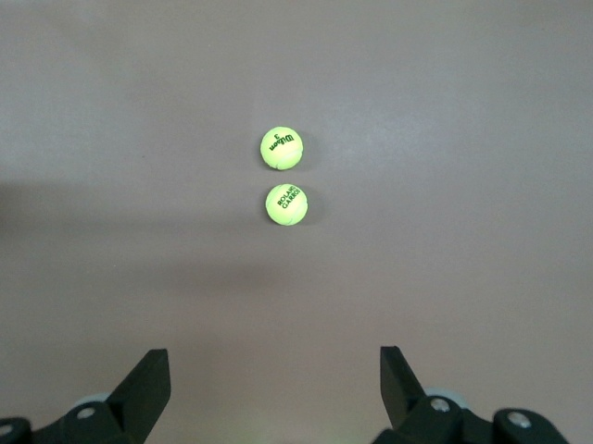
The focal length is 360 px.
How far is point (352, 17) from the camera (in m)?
0.581
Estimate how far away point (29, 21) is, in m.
0.591
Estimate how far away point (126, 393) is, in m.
0.115
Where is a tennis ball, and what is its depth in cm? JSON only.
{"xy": [281, 148], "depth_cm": 55.9}
